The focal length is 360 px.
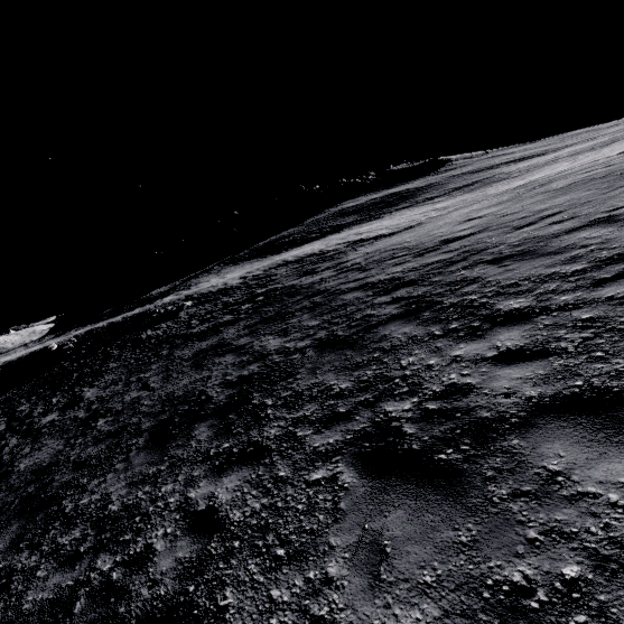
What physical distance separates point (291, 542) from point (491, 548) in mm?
1732

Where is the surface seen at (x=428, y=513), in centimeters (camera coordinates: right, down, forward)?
(93, 162, 298)

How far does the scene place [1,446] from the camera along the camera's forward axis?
46.2 feet

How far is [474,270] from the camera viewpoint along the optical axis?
25.8 feet

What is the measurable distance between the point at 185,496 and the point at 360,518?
9.52 feet

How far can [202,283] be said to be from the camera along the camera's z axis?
37.9m

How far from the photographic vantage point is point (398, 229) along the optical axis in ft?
77.0

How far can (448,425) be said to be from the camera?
12.5ft

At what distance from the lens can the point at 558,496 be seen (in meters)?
2.62

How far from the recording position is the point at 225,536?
154 inches

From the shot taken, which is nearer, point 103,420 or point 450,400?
point 450,400

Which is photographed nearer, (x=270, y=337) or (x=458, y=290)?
(x=458, y=290)

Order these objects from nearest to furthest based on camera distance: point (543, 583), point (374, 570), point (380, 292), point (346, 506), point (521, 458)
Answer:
1. point (543, 583)
2. point (374, 570)
3. point (521, 458)
4. point (346, 506)
5. point (380, 292)

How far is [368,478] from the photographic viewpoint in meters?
3.65

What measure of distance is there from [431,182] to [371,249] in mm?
41964

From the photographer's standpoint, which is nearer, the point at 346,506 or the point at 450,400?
the point at 346,506

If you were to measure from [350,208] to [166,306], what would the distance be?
33.9 metres

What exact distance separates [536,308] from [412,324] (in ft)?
6.61

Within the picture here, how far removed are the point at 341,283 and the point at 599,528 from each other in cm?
1090

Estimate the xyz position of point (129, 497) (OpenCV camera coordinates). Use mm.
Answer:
(-2956, 2990, 5813)

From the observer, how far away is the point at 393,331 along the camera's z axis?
6799mm

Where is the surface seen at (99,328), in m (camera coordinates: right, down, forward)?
(-17.81, 1.36, 29.47)

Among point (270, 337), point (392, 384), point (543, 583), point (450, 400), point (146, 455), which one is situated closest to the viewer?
point (543, 583)
